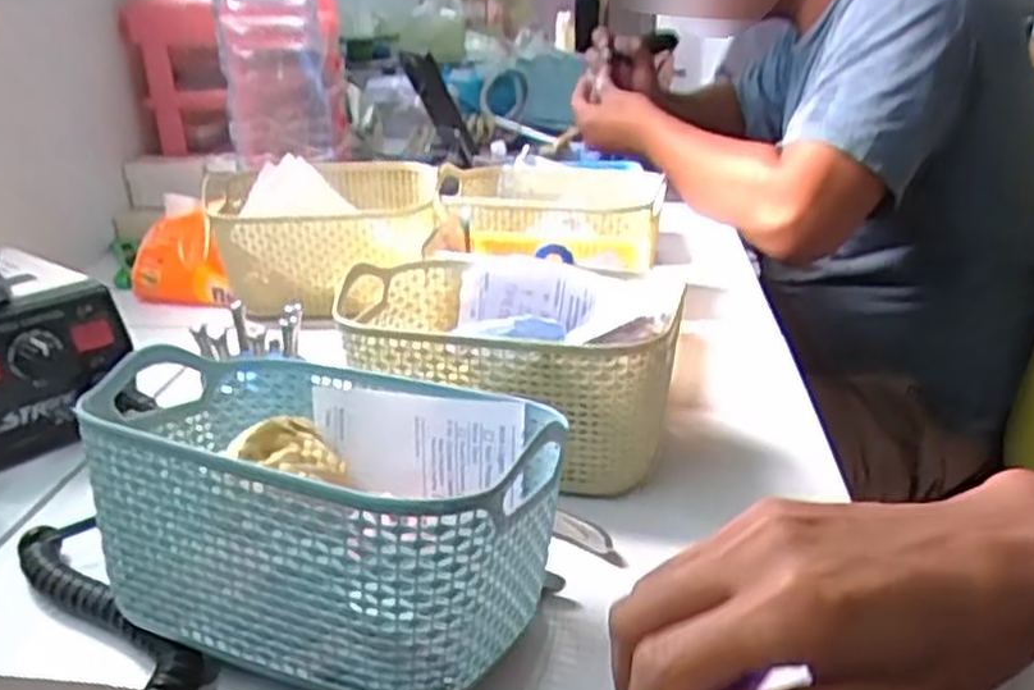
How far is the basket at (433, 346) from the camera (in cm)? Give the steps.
Edge pixels: (333, 320), (672, 380)
True size ≈ 18.2 cm
Apparent size = √((672 − 333)² + (380 − 320)²) = 344 px
Focal length ≈ 910 px
Distance from the camera = focal length × true size ÷ apparent size = 910 × 18.2 ÷ 344 = 48.1 cm
